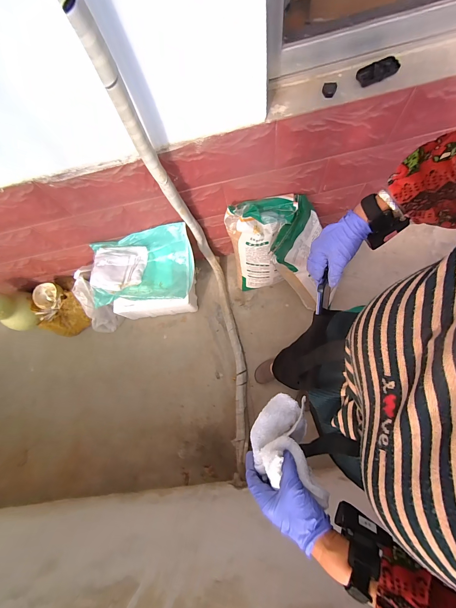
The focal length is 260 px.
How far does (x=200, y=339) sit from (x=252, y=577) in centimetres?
95.2

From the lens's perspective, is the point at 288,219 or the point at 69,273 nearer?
the point at 288,219

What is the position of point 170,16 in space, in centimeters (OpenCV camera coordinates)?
(-12.9, -64.1, 58.0)

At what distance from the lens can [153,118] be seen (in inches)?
28.38

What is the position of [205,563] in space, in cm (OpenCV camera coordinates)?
(-5.8, 66.9, 67.2)

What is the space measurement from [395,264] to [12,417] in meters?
2.328

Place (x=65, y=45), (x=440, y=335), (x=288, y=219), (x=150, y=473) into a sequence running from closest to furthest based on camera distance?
(x=440, y=335) → (x=65, y=45) → (x=288, y=219) → (x=150, y=473)

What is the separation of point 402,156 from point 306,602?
1314 mm

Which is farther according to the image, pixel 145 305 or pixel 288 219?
pixel 145 305

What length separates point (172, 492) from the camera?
1.193 meters

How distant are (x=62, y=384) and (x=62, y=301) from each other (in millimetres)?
485

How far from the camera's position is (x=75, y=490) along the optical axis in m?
1.258

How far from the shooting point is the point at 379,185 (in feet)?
3.588

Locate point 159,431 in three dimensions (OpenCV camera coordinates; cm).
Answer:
(-35.3, 65.4, 133.5)

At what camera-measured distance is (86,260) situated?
4.434 ft

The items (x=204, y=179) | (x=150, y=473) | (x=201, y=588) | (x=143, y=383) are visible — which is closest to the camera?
(x=201, y=588)

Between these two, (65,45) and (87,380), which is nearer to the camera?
(65,45)

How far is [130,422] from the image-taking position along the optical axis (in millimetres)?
1372

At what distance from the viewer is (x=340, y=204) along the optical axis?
1212 millimetres

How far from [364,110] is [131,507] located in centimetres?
164.9

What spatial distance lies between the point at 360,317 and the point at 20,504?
5.882 ft

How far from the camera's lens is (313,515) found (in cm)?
35.0

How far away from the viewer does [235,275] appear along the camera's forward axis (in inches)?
58.67
